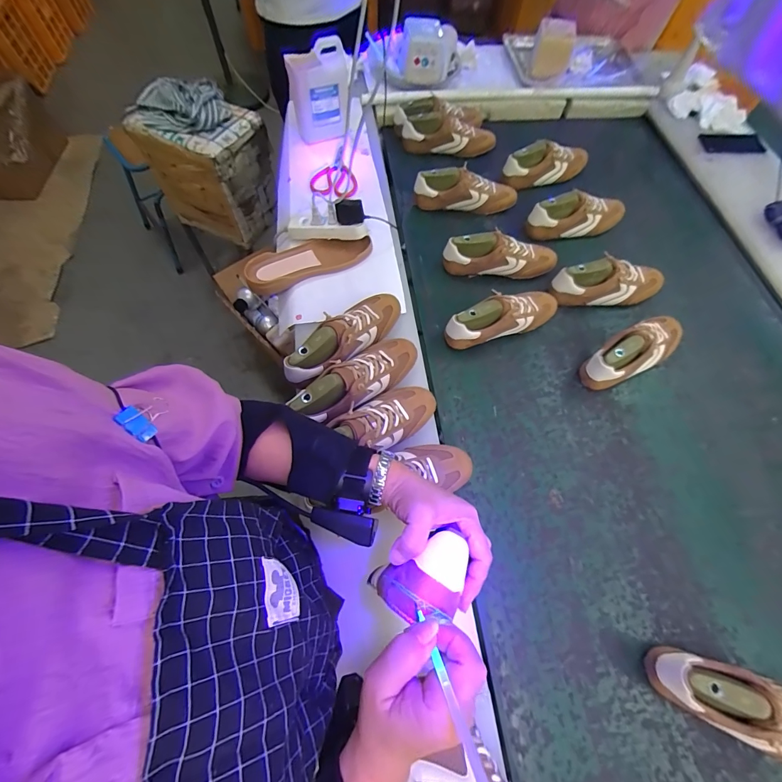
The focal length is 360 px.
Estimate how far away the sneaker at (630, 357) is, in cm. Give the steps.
Opposite edges: (579, 378), (681, 327)
Real size across the view: about 22.7 cm
Apparent size = sqrt((681 - 579)^2 + (378 - 327)^2) = 114 px
Distance from the camera = focal length * real size / apparent size = 360 * 22.7 / 114 = 71.7 cm
